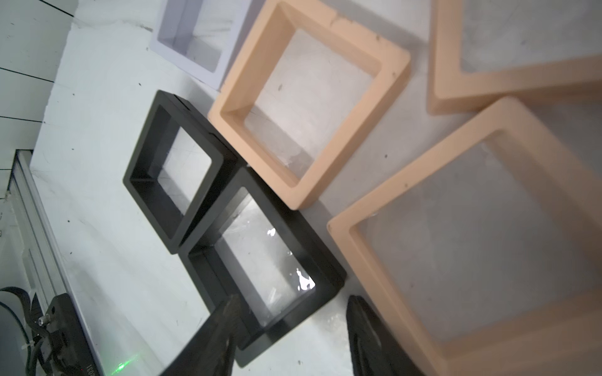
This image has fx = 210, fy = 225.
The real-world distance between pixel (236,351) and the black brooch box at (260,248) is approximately 4.9 cm.
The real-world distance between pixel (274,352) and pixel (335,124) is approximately 12.1 cm.
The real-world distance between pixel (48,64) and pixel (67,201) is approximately 15.1 cm.
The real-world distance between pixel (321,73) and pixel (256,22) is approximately 3.7 cm.
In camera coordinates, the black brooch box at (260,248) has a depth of 12.3 cm.
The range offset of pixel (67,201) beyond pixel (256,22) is 13.0 cm.
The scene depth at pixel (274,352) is 12.0 cm.
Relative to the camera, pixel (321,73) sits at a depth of 10.4 cm.
